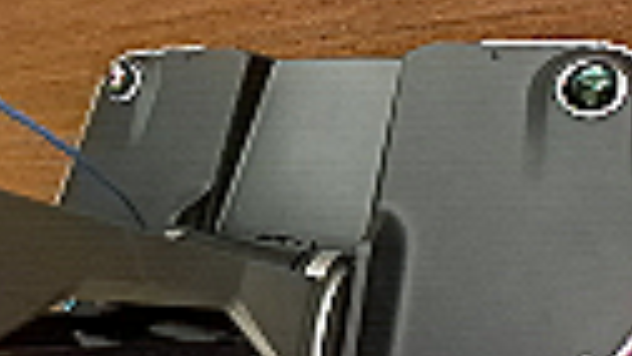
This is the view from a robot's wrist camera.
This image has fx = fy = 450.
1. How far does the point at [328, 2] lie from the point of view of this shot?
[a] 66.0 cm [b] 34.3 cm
a
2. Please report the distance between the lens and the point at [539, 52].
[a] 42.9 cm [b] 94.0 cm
a
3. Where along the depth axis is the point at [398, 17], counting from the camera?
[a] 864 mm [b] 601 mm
b
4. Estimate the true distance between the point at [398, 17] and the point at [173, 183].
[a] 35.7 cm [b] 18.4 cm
a
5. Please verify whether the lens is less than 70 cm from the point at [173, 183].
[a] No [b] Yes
b
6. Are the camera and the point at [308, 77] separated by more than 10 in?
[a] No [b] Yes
b
